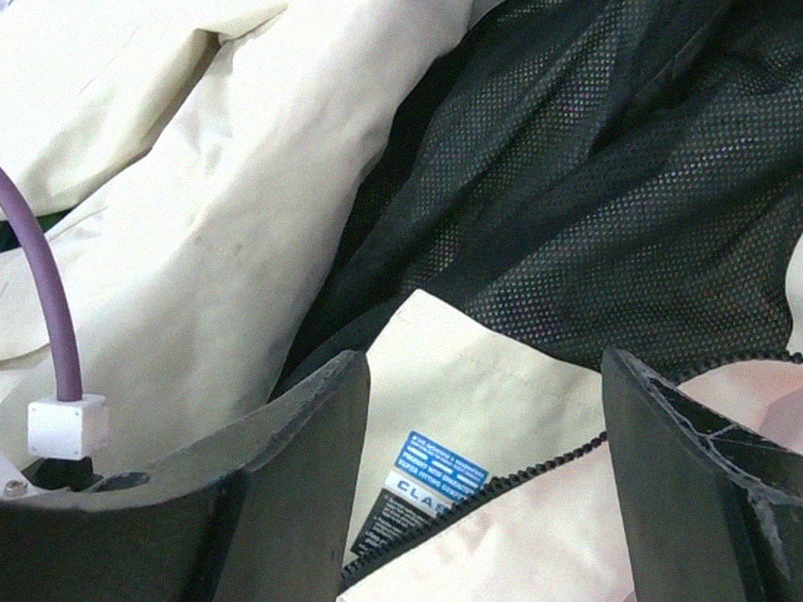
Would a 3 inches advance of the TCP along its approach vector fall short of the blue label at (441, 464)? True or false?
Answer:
false
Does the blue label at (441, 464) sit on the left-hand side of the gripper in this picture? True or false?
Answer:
true
